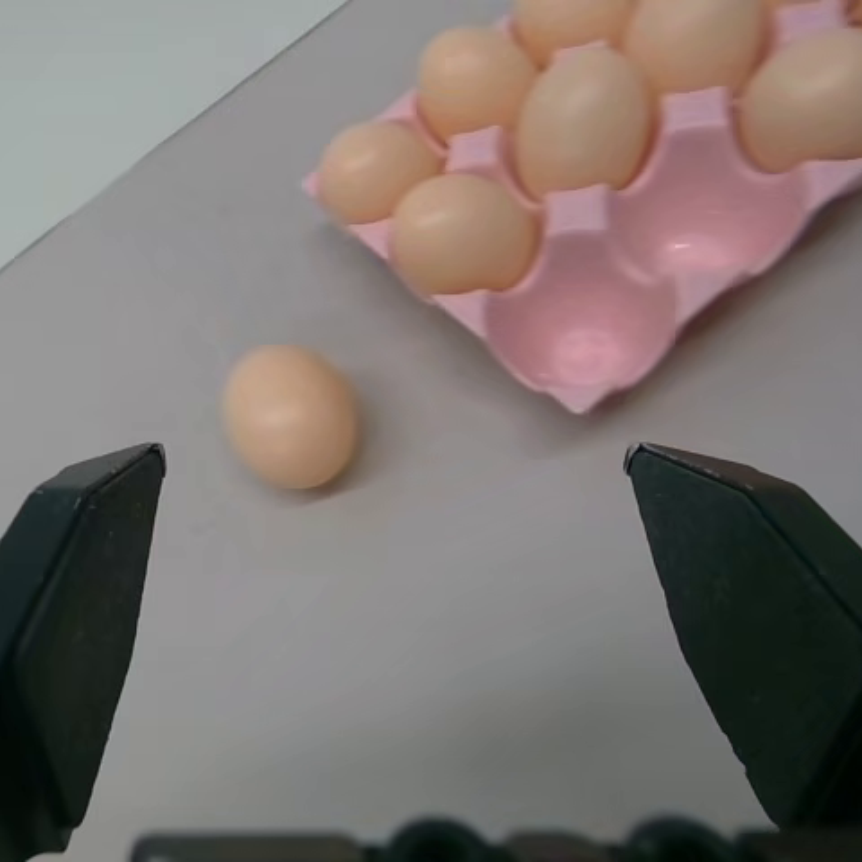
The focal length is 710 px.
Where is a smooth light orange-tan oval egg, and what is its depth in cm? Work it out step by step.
Position in the image: (376, 160)
Endpoints: (328, 207), (414, 131)
Size in pixels = √((414 - 328)² + (207 - 131)²) = 115 px
Real size ≈ 3.9 cm
Distance = focal length × real size / size in pixels = 710 × 3.9 / 115 = 24.1 cm
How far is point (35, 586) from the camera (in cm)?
6.4
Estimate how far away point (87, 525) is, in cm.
7.3
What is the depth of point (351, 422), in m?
0.21
